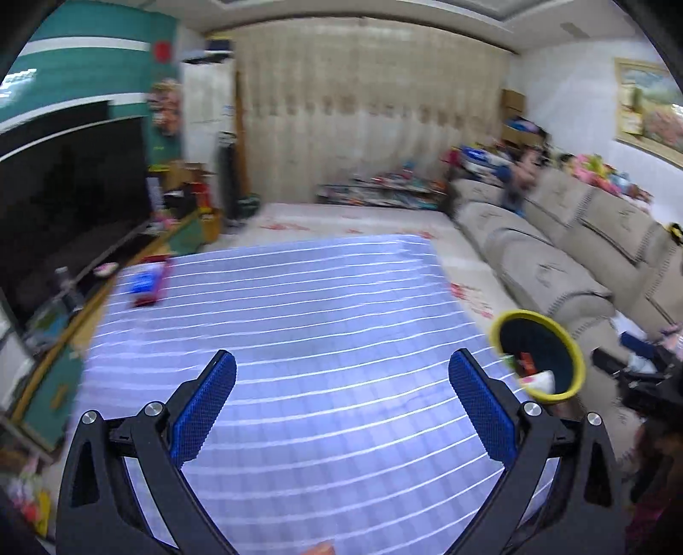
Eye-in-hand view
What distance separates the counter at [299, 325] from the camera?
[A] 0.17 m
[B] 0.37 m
[B]
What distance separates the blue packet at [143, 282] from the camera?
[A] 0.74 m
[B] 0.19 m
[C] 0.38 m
[C]
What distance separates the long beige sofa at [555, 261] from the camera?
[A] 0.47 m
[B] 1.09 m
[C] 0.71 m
[B]
